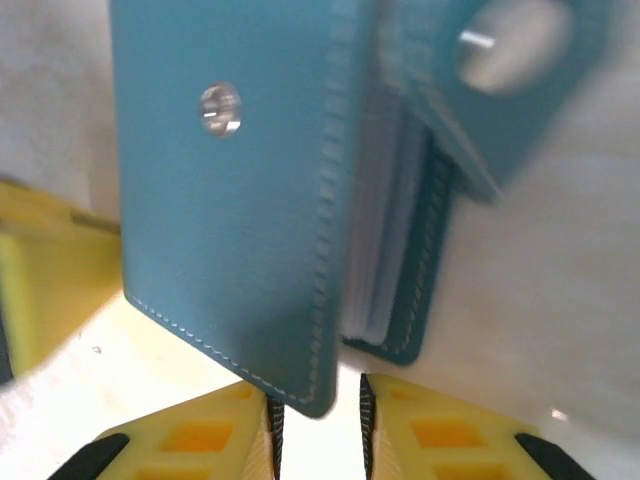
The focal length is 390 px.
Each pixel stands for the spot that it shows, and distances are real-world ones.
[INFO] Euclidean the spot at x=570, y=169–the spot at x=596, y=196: 7 mm
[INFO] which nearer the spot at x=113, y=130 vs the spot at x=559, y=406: the spot at x=559, y=406
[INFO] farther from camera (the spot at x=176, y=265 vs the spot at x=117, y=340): the spot at x=117, y=340
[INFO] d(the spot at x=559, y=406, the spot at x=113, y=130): 137 mm
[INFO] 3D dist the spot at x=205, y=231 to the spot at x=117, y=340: 92 mm
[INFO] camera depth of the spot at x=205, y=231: 75 mm
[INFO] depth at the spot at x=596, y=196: 71 mm
